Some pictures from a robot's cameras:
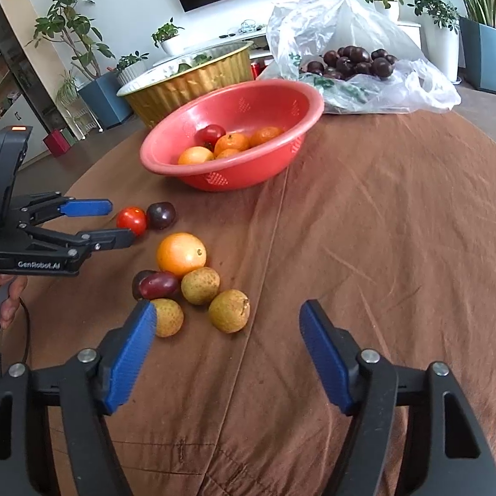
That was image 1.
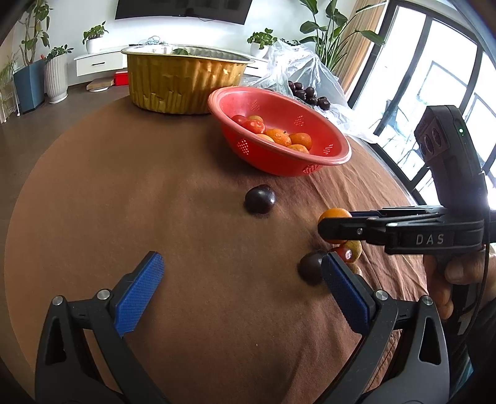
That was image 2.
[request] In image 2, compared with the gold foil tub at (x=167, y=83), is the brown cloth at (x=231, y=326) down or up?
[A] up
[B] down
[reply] [B] down
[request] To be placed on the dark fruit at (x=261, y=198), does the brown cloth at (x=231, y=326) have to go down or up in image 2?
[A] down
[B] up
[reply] [B] up
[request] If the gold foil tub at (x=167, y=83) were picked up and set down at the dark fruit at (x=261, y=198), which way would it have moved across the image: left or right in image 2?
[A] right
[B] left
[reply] [A] right
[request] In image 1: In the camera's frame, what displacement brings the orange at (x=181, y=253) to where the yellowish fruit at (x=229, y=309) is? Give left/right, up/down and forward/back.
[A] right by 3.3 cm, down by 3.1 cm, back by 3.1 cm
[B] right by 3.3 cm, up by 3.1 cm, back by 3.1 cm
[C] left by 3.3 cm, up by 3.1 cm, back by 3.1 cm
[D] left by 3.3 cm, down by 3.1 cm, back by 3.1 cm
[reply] [A] right by 3.3 cm, down by 3.1 cm, back by 3.1 cm
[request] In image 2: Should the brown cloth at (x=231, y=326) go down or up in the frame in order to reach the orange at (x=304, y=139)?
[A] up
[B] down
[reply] [A] up
